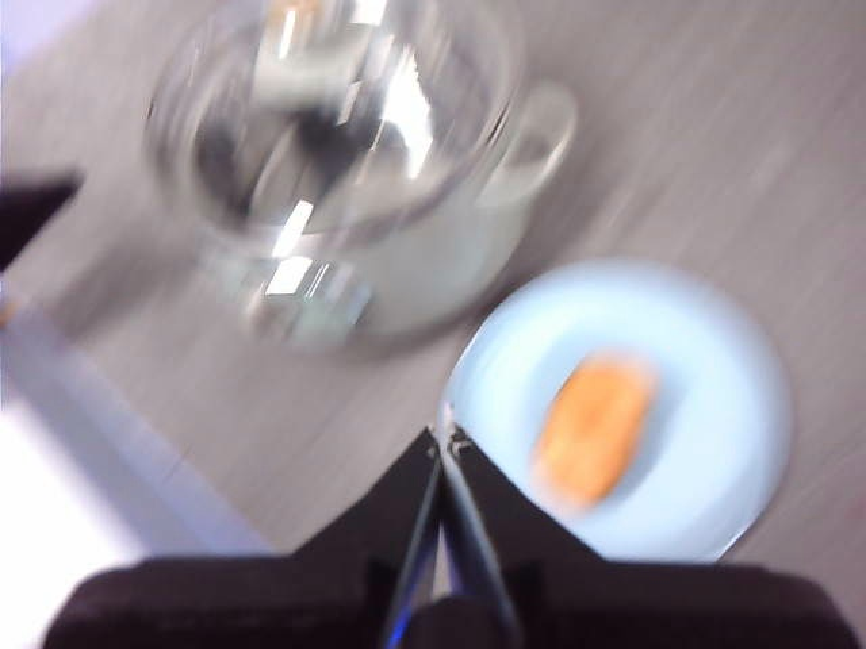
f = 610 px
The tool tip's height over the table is 27.1 cm.
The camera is 39.9 cm above the table.
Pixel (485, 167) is 12.8 cm above the table.
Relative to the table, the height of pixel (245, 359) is 0.0 cm.
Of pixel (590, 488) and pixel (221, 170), pixel (590, 488) is lower.
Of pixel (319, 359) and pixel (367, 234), pixel (367, 234) is higher.
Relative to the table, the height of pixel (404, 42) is 10.8 cm.
